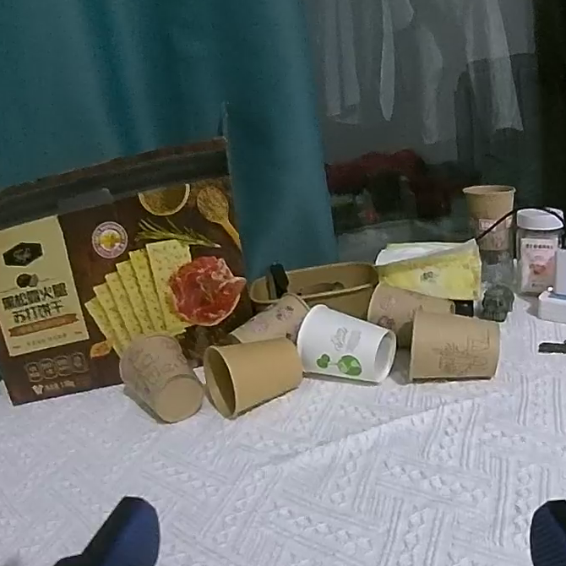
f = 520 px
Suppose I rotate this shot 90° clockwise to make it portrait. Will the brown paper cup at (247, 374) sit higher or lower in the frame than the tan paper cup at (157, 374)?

Lower

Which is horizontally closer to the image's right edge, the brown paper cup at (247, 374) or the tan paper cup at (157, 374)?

The brown paper cup

